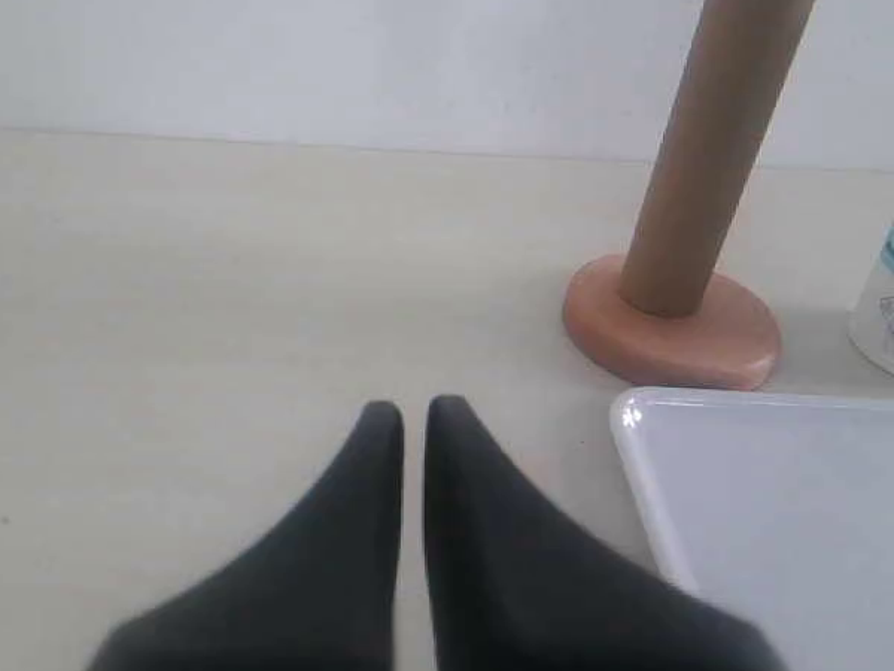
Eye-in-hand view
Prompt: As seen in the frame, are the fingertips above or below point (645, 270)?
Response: below

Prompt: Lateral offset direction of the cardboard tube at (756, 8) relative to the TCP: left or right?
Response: right

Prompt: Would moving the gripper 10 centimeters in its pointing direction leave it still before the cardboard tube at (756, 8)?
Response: yes

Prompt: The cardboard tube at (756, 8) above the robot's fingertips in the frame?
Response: yes

